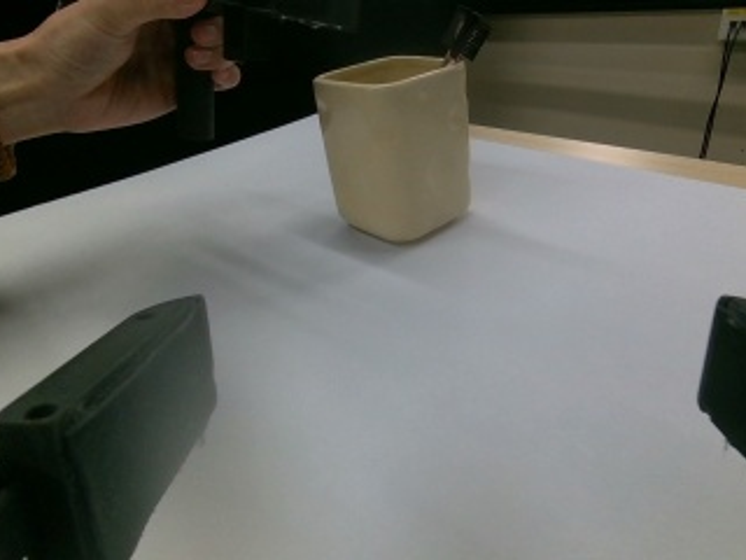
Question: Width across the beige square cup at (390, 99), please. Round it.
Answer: 10 centimeters

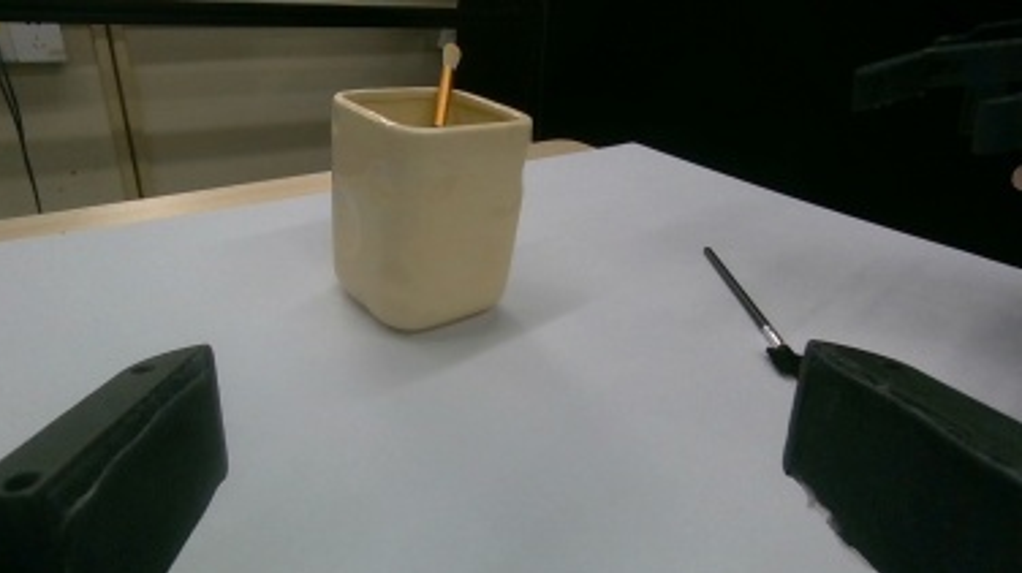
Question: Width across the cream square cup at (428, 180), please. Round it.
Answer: 10 centimeters

